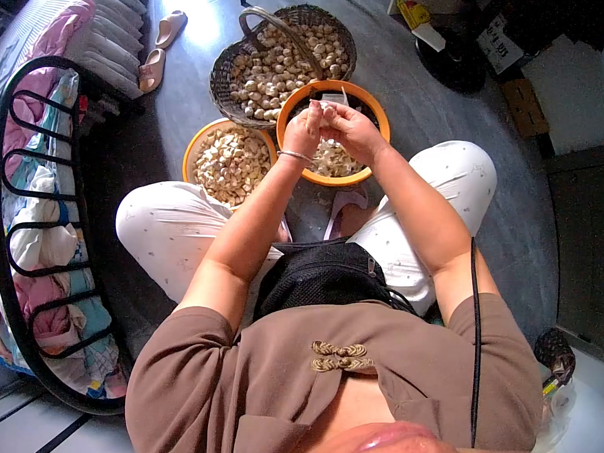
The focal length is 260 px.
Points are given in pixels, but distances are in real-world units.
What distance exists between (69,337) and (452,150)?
799mm

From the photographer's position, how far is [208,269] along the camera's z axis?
13.58 inches

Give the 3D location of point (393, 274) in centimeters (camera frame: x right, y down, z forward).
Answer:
(16.1, 8.4, 42.8)

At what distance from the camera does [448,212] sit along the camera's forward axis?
0.34m

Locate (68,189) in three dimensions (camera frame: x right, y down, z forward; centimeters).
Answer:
(-54.4, -9.1, 41.1)

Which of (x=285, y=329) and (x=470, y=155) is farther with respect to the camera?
(x=470, y=155)

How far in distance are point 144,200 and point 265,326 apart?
0.29 m

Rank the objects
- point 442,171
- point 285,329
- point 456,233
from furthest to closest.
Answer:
point 442,171 > point 456,233 > point 285,329

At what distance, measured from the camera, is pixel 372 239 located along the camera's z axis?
18.13 inches

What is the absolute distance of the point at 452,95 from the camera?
0.81 metres

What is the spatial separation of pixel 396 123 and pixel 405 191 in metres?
0.62

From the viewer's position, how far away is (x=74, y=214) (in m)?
0.42

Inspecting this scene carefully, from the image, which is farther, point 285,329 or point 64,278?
point 64,278

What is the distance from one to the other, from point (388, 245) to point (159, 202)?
1.307ft

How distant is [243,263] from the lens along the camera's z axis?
0.38m

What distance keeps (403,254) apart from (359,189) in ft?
1.49

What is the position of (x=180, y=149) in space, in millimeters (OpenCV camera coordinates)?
(-459, -296, 870)

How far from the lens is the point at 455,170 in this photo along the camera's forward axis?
0.37 meters

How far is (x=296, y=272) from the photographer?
0.37m

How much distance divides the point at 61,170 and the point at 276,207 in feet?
1.80

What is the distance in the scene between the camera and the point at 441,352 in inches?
7.95

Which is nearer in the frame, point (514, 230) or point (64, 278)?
point (64, 278)

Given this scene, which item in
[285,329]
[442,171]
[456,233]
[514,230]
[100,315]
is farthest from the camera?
[514,230]
